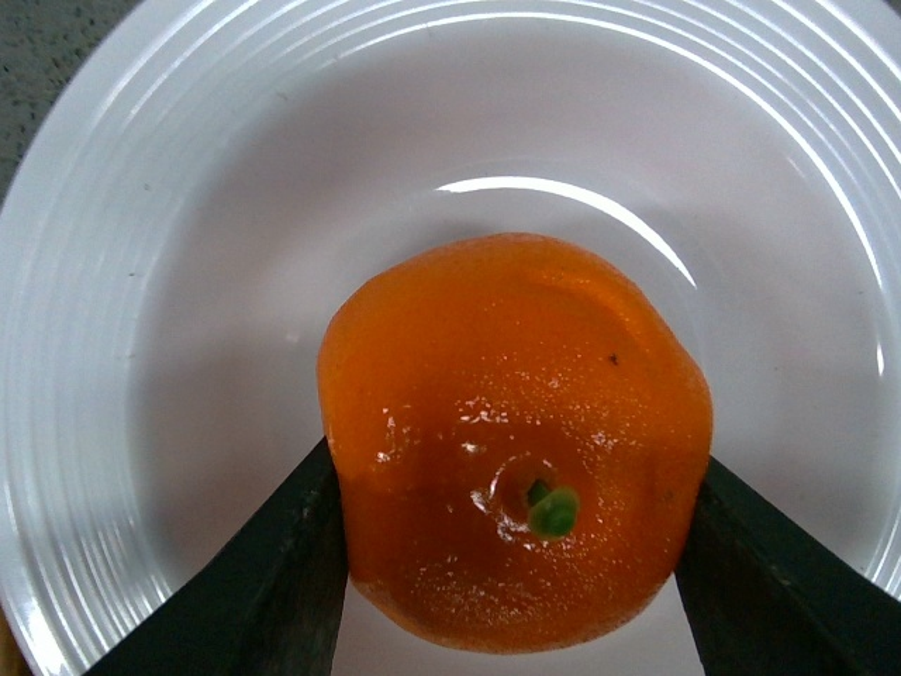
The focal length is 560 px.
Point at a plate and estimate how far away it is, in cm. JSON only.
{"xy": [245, 155], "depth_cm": 11.4}
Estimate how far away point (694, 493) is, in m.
0.08
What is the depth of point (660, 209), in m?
0.14
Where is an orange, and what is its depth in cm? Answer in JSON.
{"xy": [499, 372], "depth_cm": 7.8}
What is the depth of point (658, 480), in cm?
8.0
